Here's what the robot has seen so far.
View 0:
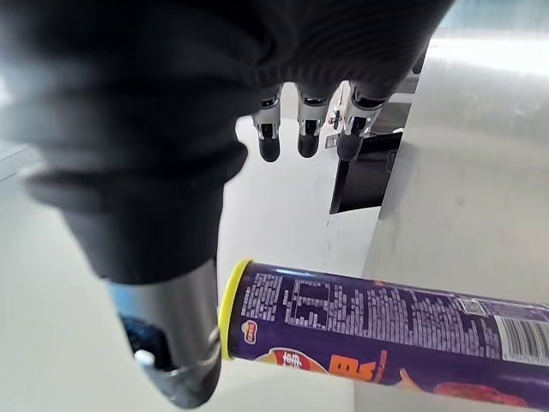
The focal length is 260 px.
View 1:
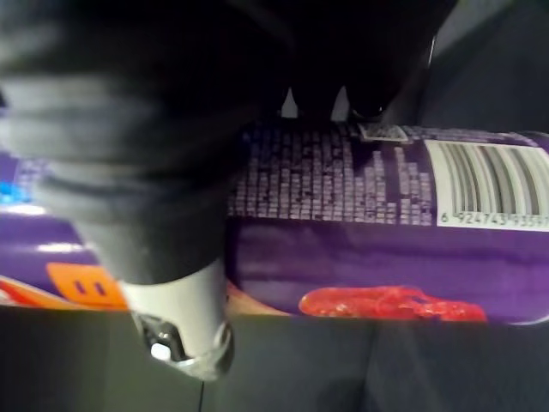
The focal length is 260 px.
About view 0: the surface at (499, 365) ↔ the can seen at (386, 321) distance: 0.044 m
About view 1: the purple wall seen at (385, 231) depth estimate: 0.074 m
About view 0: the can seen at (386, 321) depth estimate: 0.111 m
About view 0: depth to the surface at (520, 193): 0.212 m
